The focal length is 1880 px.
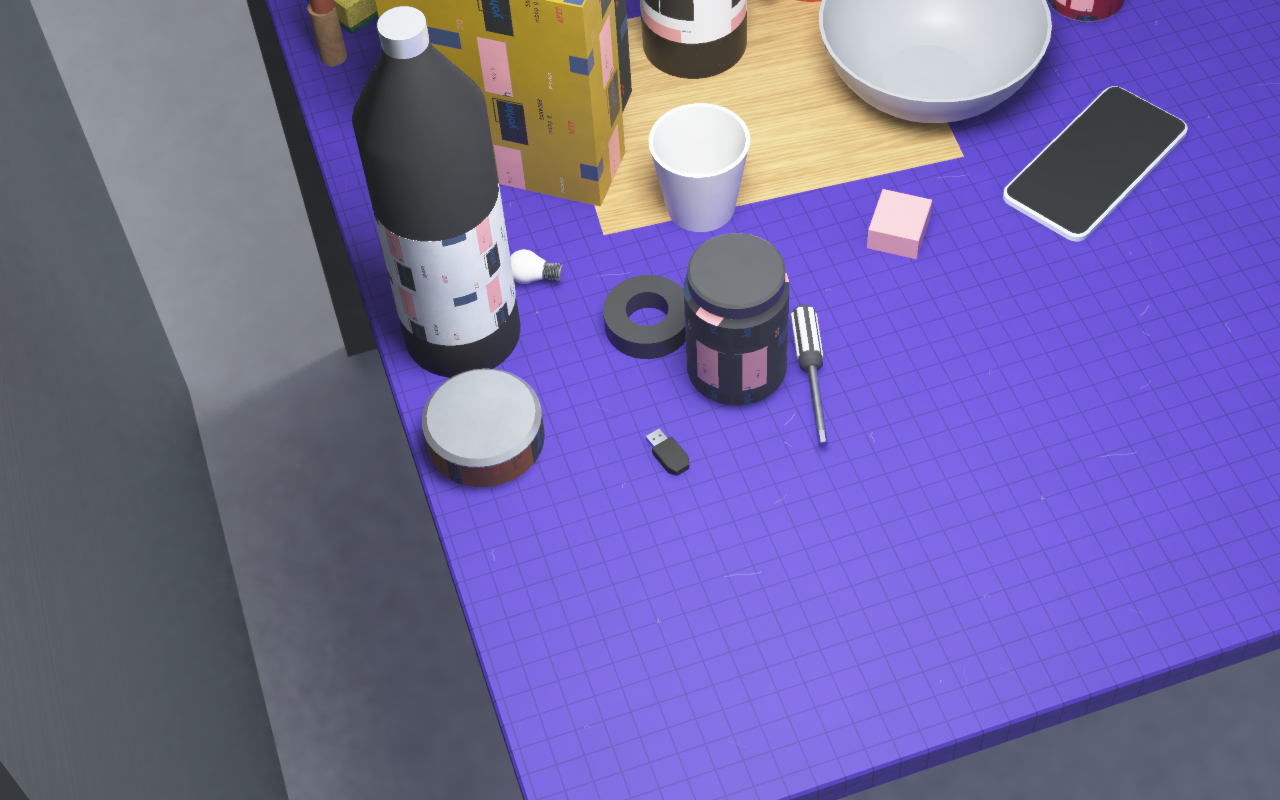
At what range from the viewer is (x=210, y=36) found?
2.941 meters

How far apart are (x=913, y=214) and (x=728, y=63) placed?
23.0cm

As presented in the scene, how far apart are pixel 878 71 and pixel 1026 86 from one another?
0.121 metres

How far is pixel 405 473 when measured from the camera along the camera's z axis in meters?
2.444

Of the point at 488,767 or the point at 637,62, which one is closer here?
the point at 637,62

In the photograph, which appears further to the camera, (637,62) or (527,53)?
(637,62)

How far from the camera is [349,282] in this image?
96.20 inches

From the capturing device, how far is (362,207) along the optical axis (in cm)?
149.0

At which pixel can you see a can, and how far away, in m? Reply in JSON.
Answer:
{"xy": [483, 428], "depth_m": 1.317}

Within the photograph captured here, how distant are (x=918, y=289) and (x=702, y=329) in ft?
0.684

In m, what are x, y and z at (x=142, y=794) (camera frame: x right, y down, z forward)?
(-0.312, 0.247, 1.176)

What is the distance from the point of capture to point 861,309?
1408 mm

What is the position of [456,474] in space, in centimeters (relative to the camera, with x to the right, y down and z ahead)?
(-12.9, 5.2, 131.8)

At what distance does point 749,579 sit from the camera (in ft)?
4.188

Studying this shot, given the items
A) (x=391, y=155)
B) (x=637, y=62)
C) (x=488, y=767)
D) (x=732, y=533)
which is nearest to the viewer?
(x=391, y=155)

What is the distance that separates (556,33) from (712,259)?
0.203m

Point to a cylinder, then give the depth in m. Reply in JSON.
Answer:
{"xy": [328, 37], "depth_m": 1.558}

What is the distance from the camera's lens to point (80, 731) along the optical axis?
1.034m

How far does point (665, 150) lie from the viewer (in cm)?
144.6
